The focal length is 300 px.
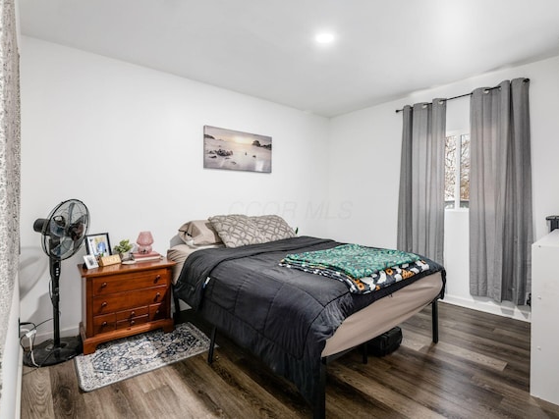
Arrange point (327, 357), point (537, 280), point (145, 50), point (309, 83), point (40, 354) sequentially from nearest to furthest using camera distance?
point (327, 357) → point (537, 280) → point (40, 354) → point (145, 50) → point (309, 83)

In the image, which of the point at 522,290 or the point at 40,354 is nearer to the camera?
the point at 40,354

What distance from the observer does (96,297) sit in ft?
7.85

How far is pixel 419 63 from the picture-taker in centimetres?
296

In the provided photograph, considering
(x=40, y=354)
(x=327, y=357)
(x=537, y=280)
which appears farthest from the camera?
(x=40, y=354)

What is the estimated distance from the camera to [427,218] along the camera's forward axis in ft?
11.9

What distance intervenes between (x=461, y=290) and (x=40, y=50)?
4772 mm

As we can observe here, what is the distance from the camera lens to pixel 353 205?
460 centimetres

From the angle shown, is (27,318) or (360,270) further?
(27,318)

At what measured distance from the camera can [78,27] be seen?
8.01ft

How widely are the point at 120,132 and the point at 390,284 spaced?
2.77 meters

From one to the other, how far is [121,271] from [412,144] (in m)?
3.50

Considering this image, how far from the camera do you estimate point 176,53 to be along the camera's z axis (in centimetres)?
284

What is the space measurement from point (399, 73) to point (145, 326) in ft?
11.4

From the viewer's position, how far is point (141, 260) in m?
2.81

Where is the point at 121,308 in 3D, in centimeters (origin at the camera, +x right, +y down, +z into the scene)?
(-128, 81, 251)

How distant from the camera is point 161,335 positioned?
269 centimetres

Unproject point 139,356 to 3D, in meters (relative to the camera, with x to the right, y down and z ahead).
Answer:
(-1.06, 1.12, 2.34)

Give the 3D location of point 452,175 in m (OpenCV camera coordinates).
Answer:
(2.09, -0.42, 3.59)

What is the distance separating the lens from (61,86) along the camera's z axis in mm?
2684

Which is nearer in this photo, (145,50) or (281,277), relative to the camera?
(281,277)

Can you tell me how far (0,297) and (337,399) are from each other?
1785mm

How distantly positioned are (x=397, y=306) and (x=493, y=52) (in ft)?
8.22
